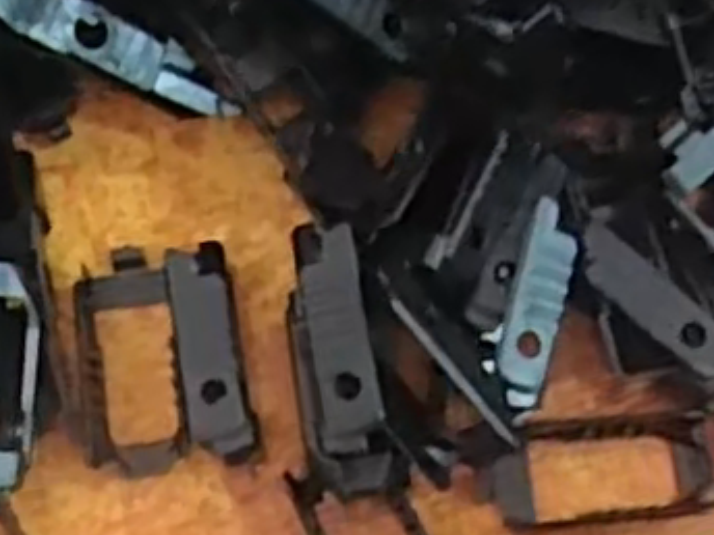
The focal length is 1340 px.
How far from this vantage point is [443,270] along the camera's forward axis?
276mm

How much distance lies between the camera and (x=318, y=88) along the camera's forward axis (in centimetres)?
30.3

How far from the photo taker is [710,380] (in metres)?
0.281

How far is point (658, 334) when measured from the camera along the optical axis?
0.928ft

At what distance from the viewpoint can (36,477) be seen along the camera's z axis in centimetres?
29.7

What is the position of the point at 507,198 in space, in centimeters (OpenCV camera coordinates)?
(3.2, -1.5, 28.7)

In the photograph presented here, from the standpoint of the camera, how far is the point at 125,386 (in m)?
0.301

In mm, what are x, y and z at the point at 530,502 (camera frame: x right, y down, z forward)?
(38, 51, 293)

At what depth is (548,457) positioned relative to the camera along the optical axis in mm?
296

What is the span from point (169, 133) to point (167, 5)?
0.110 feet

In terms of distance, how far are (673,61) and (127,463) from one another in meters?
0.151

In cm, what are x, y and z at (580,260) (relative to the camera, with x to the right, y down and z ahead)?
(4.8, -0.2, 28.8)

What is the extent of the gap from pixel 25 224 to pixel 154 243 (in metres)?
0.031

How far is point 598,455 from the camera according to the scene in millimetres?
298

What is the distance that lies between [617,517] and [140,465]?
0.106 m

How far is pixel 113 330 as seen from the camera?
0.305m

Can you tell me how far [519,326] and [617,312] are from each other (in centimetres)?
2.3
